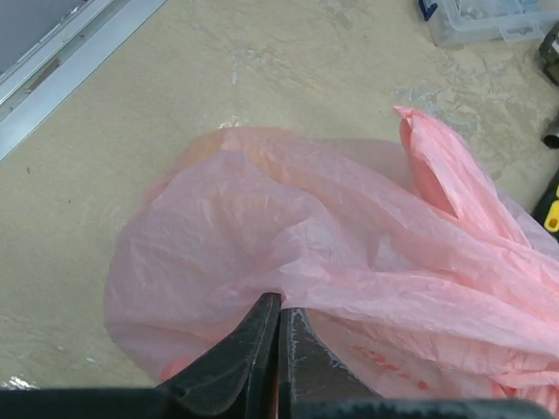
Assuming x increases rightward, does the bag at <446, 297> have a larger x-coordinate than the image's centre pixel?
yes
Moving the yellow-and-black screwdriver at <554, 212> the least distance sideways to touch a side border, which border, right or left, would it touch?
right
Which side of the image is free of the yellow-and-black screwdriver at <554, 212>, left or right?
left
